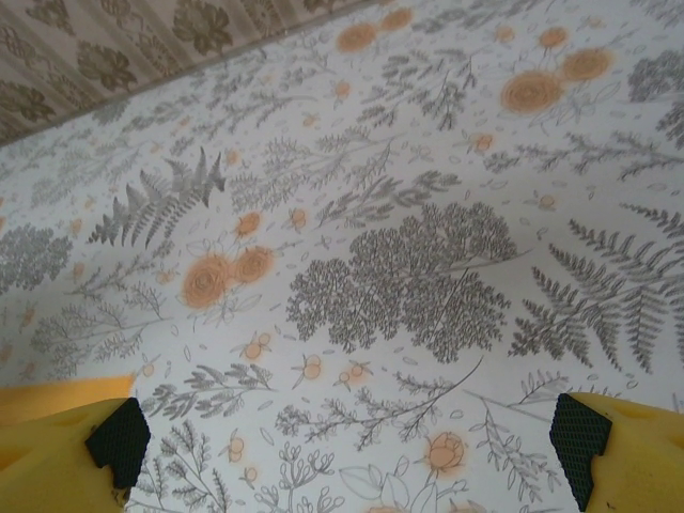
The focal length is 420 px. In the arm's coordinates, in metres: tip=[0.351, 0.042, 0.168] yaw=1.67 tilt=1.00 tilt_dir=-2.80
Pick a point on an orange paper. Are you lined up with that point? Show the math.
Orange paper: pixel (34, 401)
Where the gripper would land if lowered straight down: (450, 457)
Offset right in the image ≈ -0.327 m
Offset up in the image ≈ 0.052 m
Image right, in the arm's axes = (cos(yaw), sin(yaw)) = (cos(1.67), sin(1.67)) = (-0.099, 0.995)
Image up, in the arm's axes = (-sin(yaw), cos(yaw)) = (-0.995, -0.099)
Move = offset right × image right + offset up × image up = -0.327 × (-0.099, 0.995) + 0.052 × (-0.995, -0.099) = (-0.019, -0.331) m
Target = tip + move = (0.351, 0.042) + (-0.019, -0.331) = (0.332, -0.289) m
Length of the move = √((-0.019)² + (-0.331)²) = 0.332 m
Lined up (within 0.02 m)? 0.332 ≥ 0.02, so no
